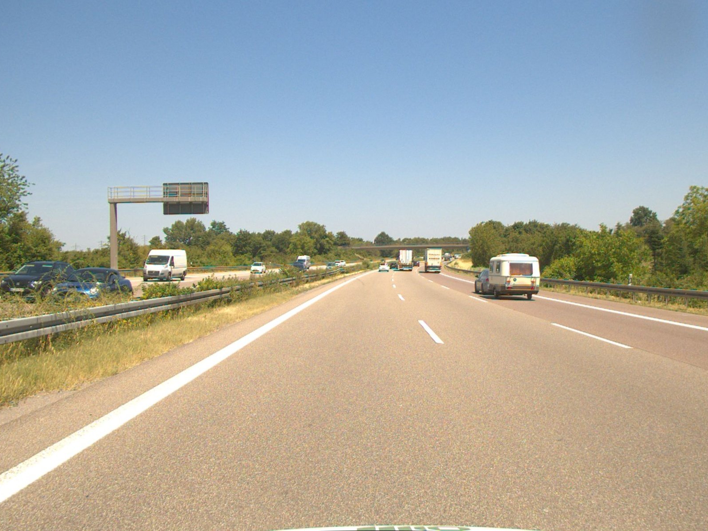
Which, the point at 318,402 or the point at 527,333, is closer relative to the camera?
the point at 318,402

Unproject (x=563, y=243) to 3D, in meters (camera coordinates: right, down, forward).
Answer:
(18.07, -1.82, 60.96)

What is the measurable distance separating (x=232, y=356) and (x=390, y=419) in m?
5.35

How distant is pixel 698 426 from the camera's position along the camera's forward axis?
6.98 meters

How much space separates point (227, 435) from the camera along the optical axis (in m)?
6.42

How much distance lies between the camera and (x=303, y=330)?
16.8 metres

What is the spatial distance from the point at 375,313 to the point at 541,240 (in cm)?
5260

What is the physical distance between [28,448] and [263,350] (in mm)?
6890

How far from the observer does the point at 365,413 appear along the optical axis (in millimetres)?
7432

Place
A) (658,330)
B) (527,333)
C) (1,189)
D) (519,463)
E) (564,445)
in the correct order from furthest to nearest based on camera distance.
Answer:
(1,189), (658,330), (527,333), (564,445), (519,463)

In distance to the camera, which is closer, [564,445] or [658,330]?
[564,445]

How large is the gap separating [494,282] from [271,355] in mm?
25549

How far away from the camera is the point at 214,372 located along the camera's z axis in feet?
33.4

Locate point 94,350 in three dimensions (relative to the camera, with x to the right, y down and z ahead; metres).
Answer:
(-3.99, 1.24, 11.10)

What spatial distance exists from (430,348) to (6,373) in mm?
7144

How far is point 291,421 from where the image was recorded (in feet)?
23.1

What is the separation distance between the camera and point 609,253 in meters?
54.7

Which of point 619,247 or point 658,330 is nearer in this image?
point 658,330

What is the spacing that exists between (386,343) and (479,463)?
8580mm

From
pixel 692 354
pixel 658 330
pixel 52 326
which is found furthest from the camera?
pixel 658 330

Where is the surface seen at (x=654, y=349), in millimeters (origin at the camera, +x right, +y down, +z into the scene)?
(5777, 1548, 13580)

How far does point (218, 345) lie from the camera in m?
13.4

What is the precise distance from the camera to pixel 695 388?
30.3ft
